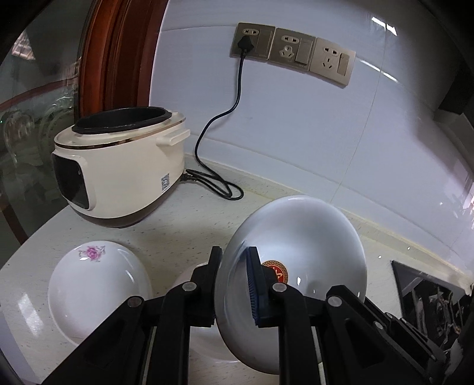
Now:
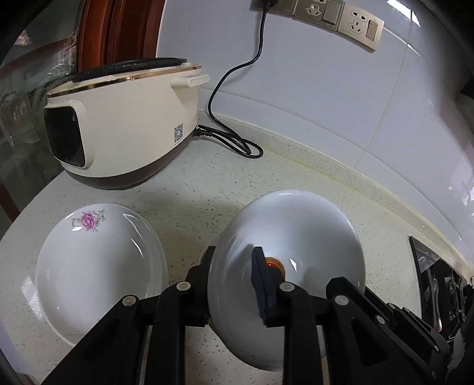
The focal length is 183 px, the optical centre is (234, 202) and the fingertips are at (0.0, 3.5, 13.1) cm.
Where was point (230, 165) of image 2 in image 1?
[212, 208]
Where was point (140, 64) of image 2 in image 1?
[130, 125]
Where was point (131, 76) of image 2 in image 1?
[124, 139]
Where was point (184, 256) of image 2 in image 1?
[167, 285]
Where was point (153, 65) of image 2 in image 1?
[141, 125]
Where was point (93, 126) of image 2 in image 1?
[94, 178]
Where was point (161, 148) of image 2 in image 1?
[151, 196]
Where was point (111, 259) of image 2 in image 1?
[111, 284]
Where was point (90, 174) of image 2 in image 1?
[94, 215]
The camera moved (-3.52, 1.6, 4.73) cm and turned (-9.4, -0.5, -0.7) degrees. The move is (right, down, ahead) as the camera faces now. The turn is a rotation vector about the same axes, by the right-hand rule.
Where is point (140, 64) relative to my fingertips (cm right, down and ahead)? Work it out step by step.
Match in image 1: (130, 125)
Lens distortion: too large to triangulate
Depth ≈ 14.7 cm
Right of the camera ≈ -10.9 cm
Down from the camera ≈ -16.2 cm
Offset = (right, down, depth) - fingertips = (-10.9, -16.2, 14.7) - (0.0, 3.5, 13.1) = (-10.9, -19.7, 1.6) cm
Between the fingers? no
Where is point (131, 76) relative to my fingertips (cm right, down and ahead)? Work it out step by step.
Match in image 1: (124, 139)
Lens distortion: too large to triangulate
Depth ≈ 13.2 cm
Right of the camera ≈ -10.5 cm
Down from the camera ≈ -13.0 cm
Offset = (right, down, depth) - fingertips = (-10.5, -13.0, 13.2) - (0.0, 3.5, 13.1) = (-10.5, -16.5, 0.1) cm
Between the fingers? no
